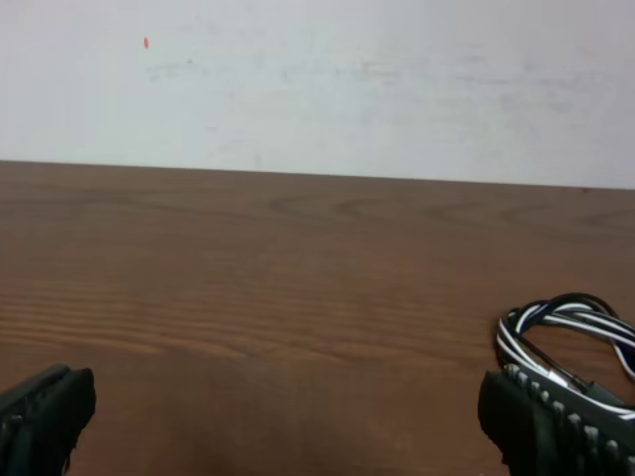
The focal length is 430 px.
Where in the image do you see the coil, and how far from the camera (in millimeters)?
[585, 351], 352 millimeters

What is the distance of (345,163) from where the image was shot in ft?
2.011

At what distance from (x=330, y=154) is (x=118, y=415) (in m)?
0.435

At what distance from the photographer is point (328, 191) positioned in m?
0.570

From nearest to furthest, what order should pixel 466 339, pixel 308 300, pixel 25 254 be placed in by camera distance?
pixel 466 339, pixel 308 300, pixel 25 254

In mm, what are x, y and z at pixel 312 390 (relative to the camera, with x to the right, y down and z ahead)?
(-4, 106, 297)

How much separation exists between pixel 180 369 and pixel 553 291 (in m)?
0.344

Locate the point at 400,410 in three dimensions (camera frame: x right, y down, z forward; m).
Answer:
(0.055, 0.115, 0.290)

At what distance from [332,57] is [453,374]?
0.401m

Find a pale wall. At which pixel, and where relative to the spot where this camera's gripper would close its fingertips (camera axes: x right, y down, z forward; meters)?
[326, 79], offset (0.017, -0.237, 0.458)

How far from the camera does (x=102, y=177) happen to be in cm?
56.1

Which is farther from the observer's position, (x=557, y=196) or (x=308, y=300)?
(x=557, y=196)

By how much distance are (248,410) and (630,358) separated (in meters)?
0.289

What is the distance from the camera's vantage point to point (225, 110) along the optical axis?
568 mm

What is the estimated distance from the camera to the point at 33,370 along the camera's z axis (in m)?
0.289

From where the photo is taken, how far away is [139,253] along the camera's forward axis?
0.420 meters

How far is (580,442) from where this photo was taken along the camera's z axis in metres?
0.073

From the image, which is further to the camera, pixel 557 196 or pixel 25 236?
pixel 557 196

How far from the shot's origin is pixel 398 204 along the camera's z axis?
21.76 inches
